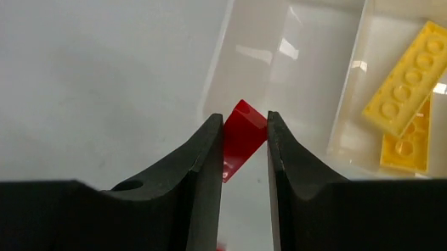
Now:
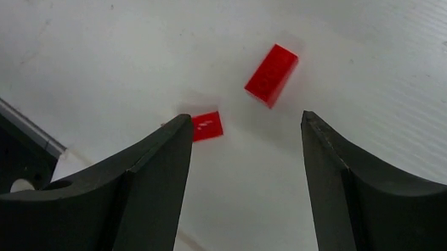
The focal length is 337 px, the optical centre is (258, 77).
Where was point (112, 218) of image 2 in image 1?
on the gripper
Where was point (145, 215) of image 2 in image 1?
on the gripper
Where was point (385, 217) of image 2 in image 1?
on the gripper
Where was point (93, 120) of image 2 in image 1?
out of view
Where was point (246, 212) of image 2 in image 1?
out of view
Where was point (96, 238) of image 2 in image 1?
on the gripper
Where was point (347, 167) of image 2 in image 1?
on the gripper
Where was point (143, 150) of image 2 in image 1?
on the gripper
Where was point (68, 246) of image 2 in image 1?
on the gripper
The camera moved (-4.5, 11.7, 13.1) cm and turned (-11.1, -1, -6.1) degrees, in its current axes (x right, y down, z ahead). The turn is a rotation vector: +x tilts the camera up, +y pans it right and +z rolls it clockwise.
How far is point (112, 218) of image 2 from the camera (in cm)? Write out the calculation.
Match in image 1: it moves with the camera, so can't triangulate
Depth ~ 7.0 cm
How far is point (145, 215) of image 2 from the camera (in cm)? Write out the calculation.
Match in image 1: it moves with the camera, so can't triangulate
Depth ~ 8.9 cm
